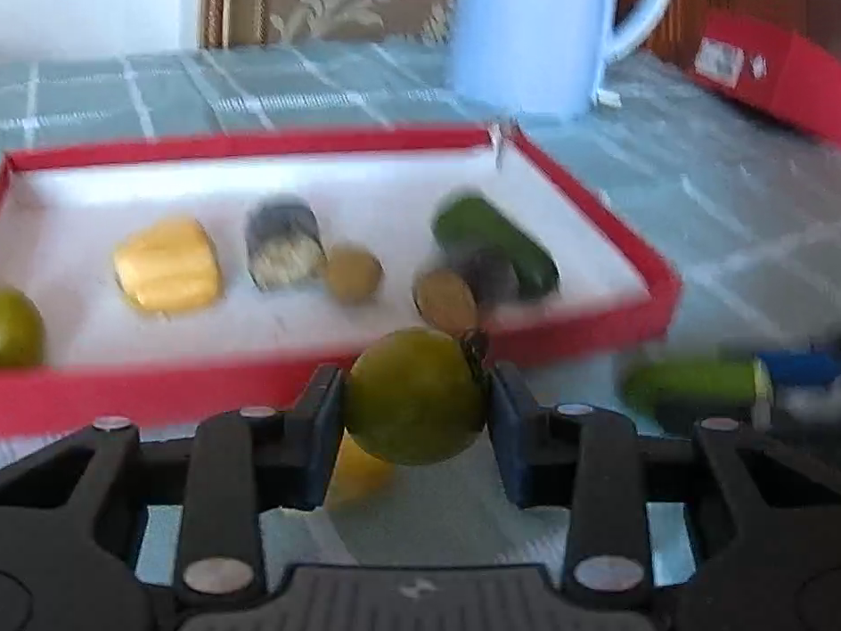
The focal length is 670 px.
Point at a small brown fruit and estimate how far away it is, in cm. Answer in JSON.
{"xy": [355, 274], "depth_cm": 29.7}
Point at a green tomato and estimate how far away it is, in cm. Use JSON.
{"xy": [415, 394], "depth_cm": 13.5}
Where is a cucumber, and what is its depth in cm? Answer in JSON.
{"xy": [495, 242], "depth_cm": 31.7}
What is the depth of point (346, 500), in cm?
20.5
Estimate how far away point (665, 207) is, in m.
0.453
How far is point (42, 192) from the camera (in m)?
0.332
